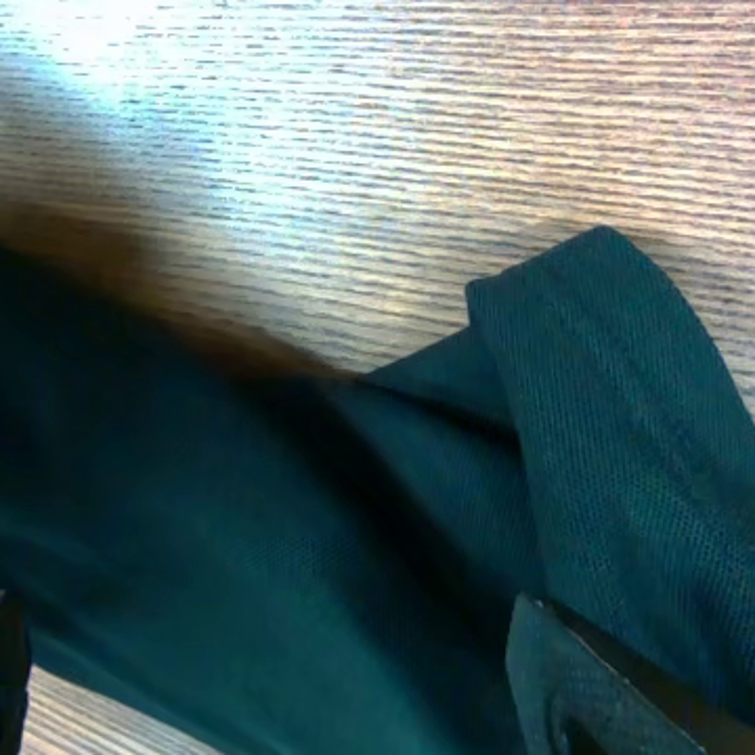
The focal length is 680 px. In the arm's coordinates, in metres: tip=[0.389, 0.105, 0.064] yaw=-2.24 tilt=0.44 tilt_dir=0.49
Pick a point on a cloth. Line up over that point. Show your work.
Cloth: pixel (145, 462)
Where the gripper would land: (405, 459)
Error right in the picture ≈ -0.063 m
Error up in the picture ≈ -0.008 m
Picture right, in the arm's axes = (cos(yaw), sin(yaw)) = (cos(-2.24), sin(-2.24)) = (-0.620, -0.784)
Picture up, in the arm's axes = (-sin(yaw), cos(yaw)) = (0.784, -0.620)
Move = error right · picture right + error up · picture up = -0.063 · (-0.620, -0.784) + (-0.008) · (0.784, -0.620) = (0.033, 0.054) m
Target = tip + move = (0.389, 0.105) + (0.033, 0.054) = (0.422, 0.159) m
Distance to move = √(0.033² + 0.054²) = 0.063 m
Lined up before the move (within 0.02 m)? 0.063 ≥ 0.02, so no
